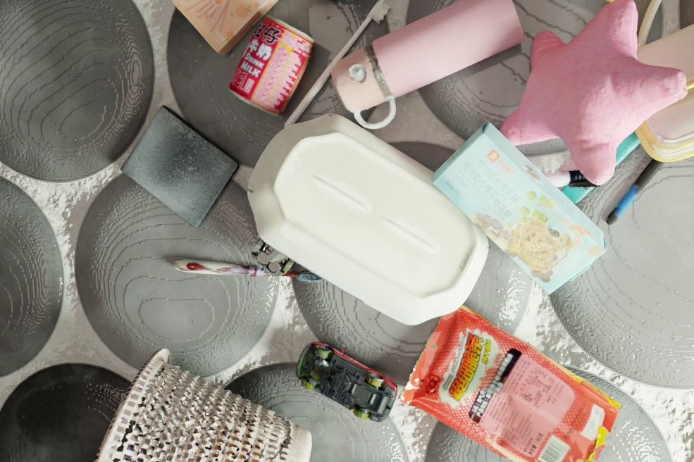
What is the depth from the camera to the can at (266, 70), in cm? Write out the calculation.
Edges: (291, 26), (253, 106)
True size parallel to the image plane: about 9.8 cm
Size in the image = sqrt((291 - 253)^2 + (106 - 26)^2) = 89 px
Focal length: about 650 px
Depth = focal length * true size / size in the image = 650 * 9.8 / 89 = 71.6 cm
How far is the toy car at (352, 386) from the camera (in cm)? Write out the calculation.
Edges: (300, 356), (392, 407)
True size parallel to the image plane: about 11.8 cm
Size in the image = sqrt((392 - 300)^2 + (407 - 356)^2) = 105 px
Depth = focal length * true size / size in the image = 650 * 11.8 / 105 = 73.0 cm
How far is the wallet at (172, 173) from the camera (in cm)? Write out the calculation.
Edges: (141, 137), (219, 197)
True size parallel to the image plane: about 11.7 cm
Size in the image = sqrt((219 - 141)^2 + (197 - 137)^2) = 98 px
Depth = focal length * true size / size in the image = 650 * 11.7 / 98 = 77.6 cm
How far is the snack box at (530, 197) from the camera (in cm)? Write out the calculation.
Edges: (458, 149), (583, 272)
True size parallel to the image plane: about 17.9 cm
Size in the image = sqrt((583 - 458)^2 + (272 - 149)^2) = 175 px
Depth = focal length * true size / size in the image = 650 * 17.9 / 175 = 66.5 cm
